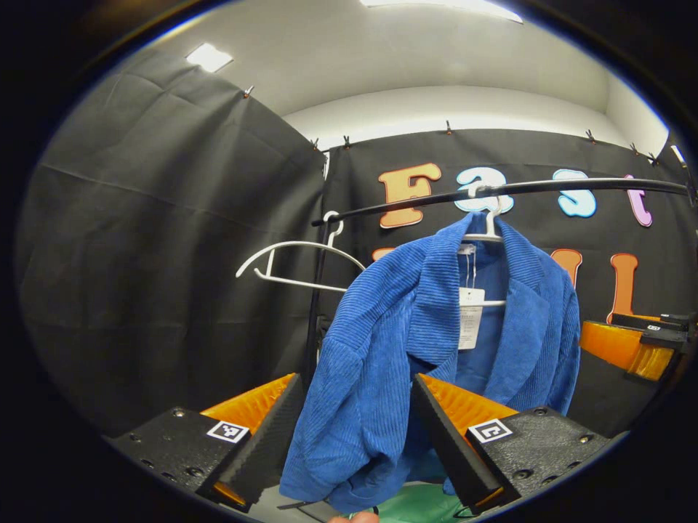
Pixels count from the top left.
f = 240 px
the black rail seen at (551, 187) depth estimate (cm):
20.3
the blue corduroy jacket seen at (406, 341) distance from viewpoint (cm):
22.1
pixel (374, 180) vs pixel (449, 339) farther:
pixel (374, 180)
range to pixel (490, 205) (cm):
70.2
